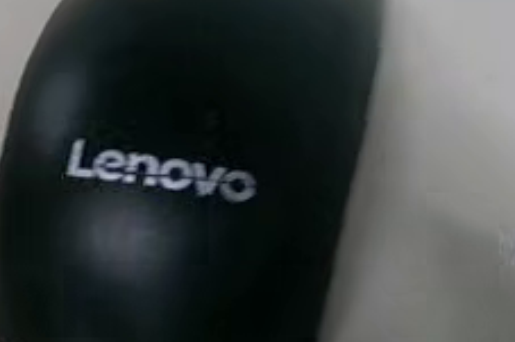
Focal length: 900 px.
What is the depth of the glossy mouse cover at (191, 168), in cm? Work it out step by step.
Physical size ~ 5.2 cm
Endpoints: (9, 128), (345, 202)
Size in the image = sqrt((345 - 9)**2 + (202 - 128)**2) = 344 px
Distance from the camera = focal length * physical size / size in the image = 900 * 5.2 / 344 = 13.6 cm
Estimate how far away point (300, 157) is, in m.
0.127
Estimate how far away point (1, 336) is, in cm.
13.1
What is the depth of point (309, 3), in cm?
14.9
